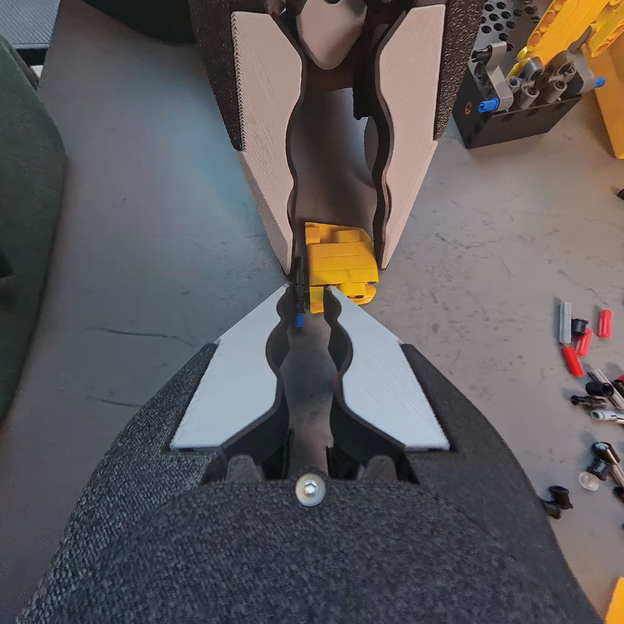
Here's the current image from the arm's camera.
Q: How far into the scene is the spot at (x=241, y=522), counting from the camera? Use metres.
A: Around 0.047 m.
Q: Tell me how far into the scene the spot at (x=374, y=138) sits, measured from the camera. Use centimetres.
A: It's about 14.7 cm away.
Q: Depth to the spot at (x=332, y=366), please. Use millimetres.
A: I'd estimate 149 mm.
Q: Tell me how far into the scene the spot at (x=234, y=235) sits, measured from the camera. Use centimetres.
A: 16.3 cm.
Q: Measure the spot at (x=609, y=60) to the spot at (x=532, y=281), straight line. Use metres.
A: Around 0.144 m, point to point.
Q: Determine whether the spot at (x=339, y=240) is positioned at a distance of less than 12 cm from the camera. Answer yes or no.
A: no
